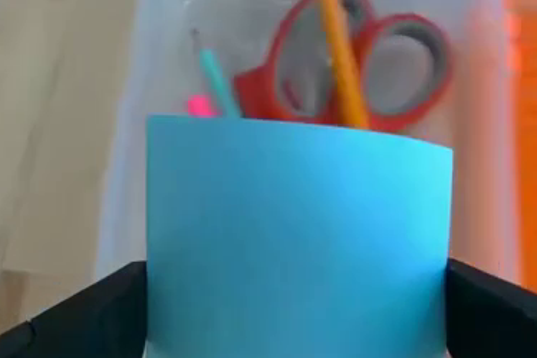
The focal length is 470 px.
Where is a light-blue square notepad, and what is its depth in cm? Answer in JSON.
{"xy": [297, 271], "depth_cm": 8.1}
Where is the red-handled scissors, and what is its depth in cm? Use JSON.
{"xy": [362, 56], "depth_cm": 18.5}
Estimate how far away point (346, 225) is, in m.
0.081
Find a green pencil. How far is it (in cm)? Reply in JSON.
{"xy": [214, 81], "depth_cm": 19.6}
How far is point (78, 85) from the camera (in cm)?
20.4
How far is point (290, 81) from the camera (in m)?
0.187
